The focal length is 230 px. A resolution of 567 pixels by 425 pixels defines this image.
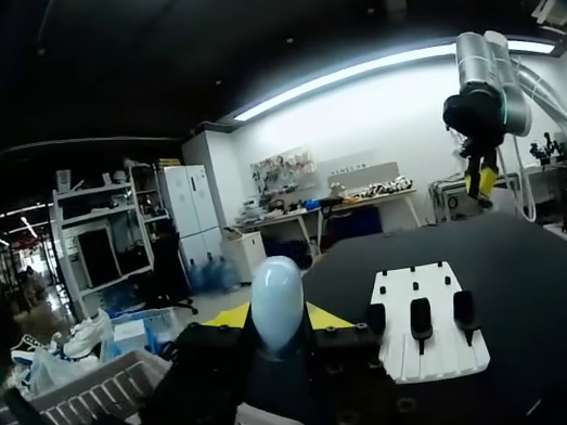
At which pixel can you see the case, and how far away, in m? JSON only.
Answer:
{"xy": [276, 305], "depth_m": 0.085}

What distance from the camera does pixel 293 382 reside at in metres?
0.21

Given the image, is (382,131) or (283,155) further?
(283,155)

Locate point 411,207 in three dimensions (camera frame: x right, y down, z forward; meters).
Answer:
(1.523, -0.066, 2.427)

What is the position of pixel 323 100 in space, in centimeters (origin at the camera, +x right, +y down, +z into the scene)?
(62.9, -176.4, 325.3)

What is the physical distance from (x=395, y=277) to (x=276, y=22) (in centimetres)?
327.3

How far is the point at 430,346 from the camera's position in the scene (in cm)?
18.7

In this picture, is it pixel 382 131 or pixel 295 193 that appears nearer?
pixel 382 131

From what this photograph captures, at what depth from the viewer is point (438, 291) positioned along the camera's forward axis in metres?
0.29

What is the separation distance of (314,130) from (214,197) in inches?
77.85

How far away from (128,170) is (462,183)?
161.44 inches

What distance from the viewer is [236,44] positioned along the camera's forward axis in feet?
8.53

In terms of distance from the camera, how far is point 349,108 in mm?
3068

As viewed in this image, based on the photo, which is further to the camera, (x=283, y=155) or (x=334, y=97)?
(x=283, y=155)

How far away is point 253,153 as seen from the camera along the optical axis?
400.3cm

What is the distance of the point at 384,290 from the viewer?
35.4cm

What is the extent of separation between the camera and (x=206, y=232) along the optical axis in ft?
11.27

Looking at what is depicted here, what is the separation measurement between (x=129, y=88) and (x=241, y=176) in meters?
2.58
